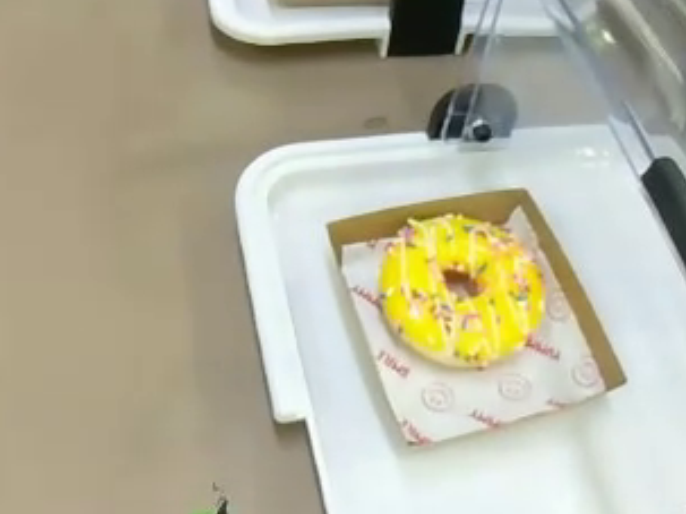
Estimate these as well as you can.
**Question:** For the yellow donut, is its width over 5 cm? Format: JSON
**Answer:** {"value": true}

